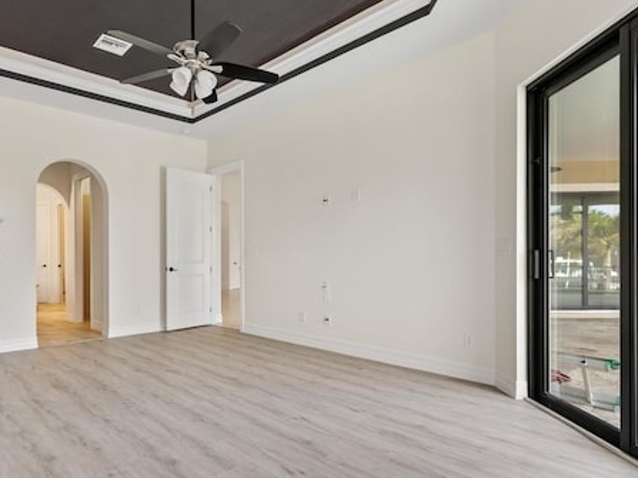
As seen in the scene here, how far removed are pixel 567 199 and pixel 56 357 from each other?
16.8 ft

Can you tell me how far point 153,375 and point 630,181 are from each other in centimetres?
386

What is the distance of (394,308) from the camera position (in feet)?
14.8

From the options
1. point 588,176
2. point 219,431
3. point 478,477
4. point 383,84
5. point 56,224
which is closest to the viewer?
point 478,477

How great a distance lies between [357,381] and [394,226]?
5.33 ft

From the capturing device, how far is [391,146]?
15.2ft

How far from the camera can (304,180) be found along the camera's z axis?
5.45m

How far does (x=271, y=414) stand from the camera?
3019 millimetres

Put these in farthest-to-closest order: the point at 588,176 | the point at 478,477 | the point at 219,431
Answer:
1. the point at 588,176
2. the point at 219,431
3. the point at 478,477

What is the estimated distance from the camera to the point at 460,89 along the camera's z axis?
4.12m

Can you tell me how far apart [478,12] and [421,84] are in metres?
0.88

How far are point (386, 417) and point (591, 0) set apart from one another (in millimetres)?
2922

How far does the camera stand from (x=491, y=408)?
328cm

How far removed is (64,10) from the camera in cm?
339

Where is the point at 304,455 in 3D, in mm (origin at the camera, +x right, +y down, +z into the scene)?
(-90, 1242, 2417)

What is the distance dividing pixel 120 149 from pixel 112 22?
2479 mm

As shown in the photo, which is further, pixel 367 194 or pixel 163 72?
pixel 367 194

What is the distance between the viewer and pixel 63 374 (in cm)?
381

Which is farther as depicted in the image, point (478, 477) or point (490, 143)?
point (490, 143)

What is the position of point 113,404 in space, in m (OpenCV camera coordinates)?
(-1.58, 1.27, 3.09)

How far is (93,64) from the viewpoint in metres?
4.43

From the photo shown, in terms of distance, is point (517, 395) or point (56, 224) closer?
point (517, 395)

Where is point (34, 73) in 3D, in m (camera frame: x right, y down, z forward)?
(-3.02, -1.76, 4.28)
